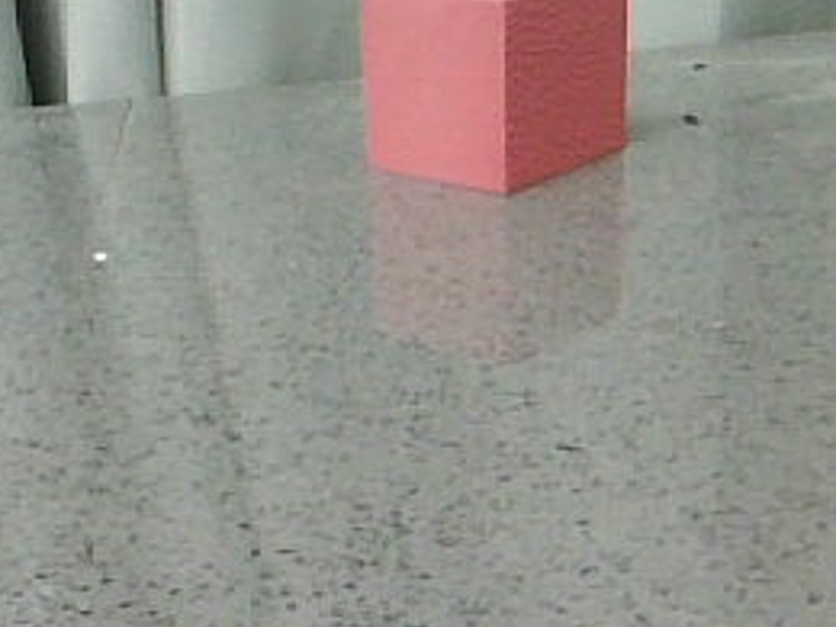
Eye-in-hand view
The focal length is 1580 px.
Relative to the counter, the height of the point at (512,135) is 18 mm.
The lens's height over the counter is 156 mm.
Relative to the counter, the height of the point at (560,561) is 0 mm.
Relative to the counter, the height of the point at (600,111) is 16 mm.
